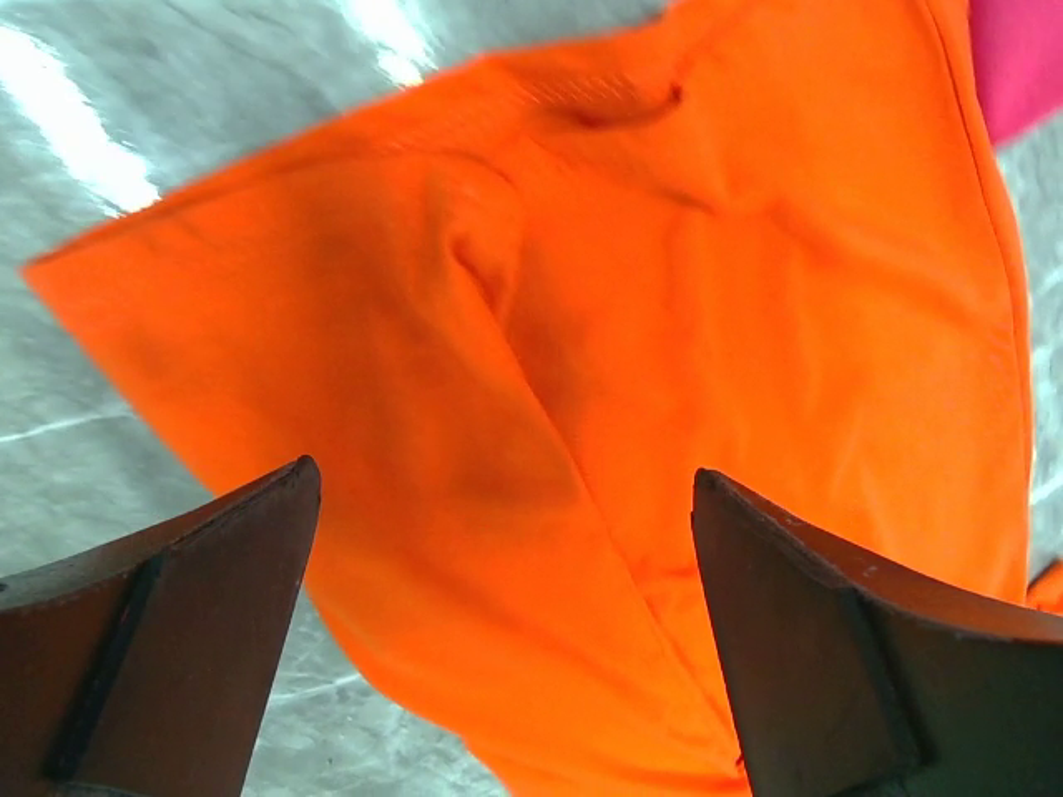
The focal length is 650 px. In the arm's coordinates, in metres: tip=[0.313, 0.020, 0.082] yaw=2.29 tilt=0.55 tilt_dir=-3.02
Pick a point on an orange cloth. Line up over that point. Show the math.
Orange cloth: at (570, 274)
Spot straight below the gripper: (443, 374)
Error right in the image ≈ 0.043 m
Error up in the image ≈ 0.029 m
Image right, in the arm's axes = (cos(yaw), sin(yaw)) = (cos(2.29), sin(2.29)) = (-0.659, 0.752)
Image up, in the arm's axes = (-sin(yaw), cos(yaw)) = (-0.752, -0.659)
Move = error right * image right + error up * image up = 0.043 * (-0.659, 0.752) + 0.029 * (-0.752, -0.659) = (-0.050, 0.013) m
Goal = tip + move = (0.313, 0.020) + (-0.050, 0.013) = (0.263, 0.033) m
Distance to move = sqrt((-0.050)^2 + 0.013^2) = 0.052 m
Already lined up (within 0.02 m)? 0.052 >= 0.02, so no
